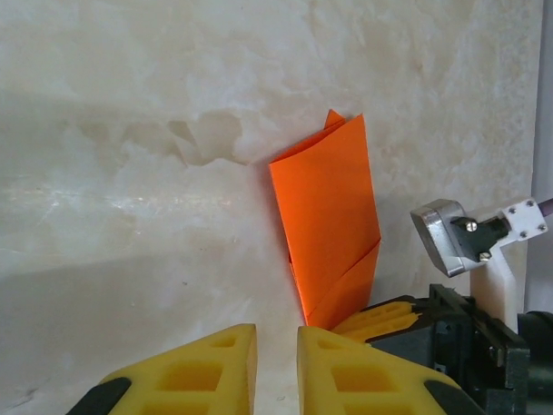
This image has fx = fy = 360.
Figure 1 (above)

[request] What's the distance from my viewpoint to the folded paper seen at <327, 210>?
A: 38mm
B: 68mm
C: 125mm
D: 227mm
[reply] D
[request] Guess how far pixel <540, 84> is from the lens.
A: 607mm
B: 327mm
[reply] A
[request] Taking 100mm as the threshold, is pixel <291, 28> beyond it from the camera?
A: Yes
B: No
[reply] A
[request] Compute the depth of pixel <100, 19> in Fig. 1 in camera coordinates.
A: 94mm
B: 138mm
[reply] B
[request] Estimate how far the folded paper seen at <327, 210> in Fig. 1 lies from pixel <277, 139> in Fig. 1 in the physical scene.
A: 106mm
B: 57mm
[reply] B
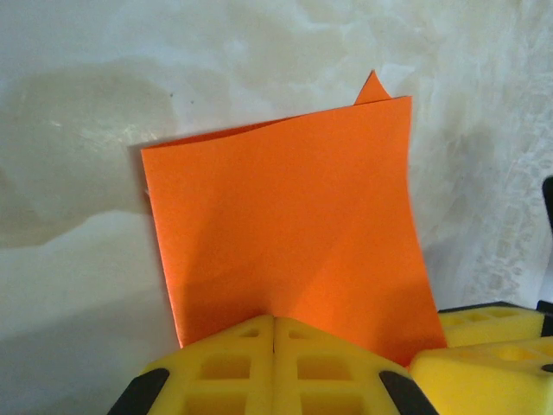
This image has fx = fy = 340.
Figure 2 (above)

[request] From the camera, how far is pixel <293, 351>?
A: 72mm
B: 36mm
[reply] A
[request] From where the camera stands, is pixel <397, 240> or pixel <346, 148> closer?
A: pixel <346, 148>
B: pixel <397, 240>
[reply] A
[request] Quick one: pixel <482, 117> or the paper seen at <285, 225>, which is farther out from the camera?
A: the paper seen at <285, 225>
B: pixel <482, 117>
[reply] B
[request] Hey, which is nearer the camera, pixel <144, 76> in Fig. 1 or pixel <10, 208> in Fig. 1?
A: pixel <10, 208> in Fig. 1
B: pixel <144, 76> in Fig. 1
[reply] A
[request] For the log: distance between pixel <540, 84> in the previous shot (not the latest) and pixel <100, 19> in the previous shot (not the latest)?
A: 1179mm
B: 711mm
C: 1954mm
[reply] B
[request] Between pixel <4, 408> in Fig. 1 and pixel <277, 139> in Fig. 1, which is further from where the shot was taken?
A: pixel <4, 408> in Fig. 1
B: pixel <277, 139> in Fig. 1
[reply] B
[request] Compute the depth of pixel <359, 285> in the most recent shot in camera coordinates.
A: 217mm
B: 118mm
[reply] B
